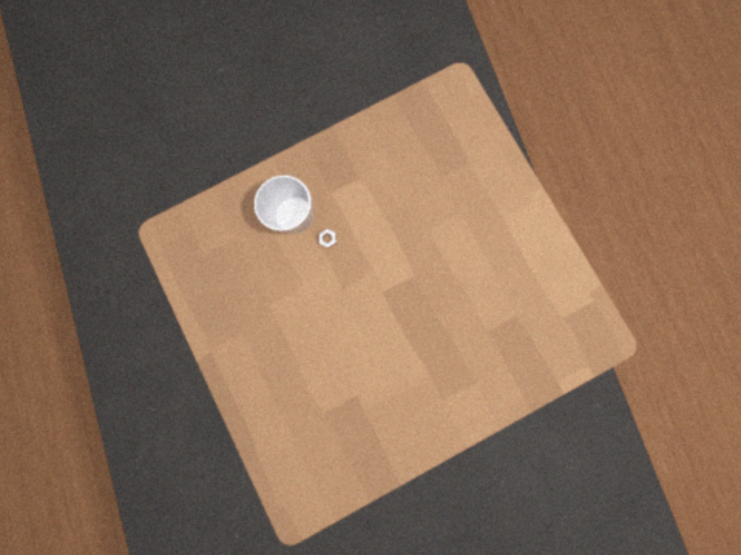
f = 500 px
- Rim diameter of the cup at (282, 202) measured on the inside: 2.0 inches
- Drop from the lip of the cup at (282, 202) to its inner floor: 1.7 inches
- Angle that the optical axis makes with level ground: 79°
